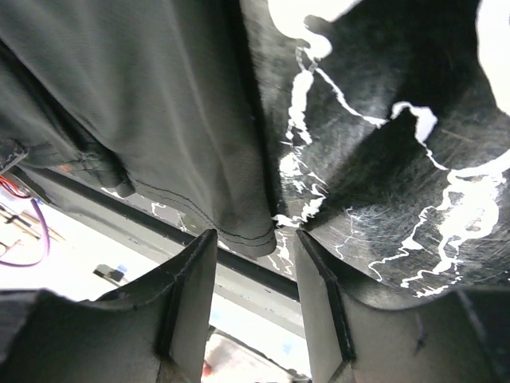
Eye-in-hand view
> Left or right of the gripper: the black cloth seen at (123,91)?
That's left.
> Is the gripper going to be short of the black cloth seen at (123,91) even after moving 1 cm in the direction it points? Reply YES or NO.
YES.
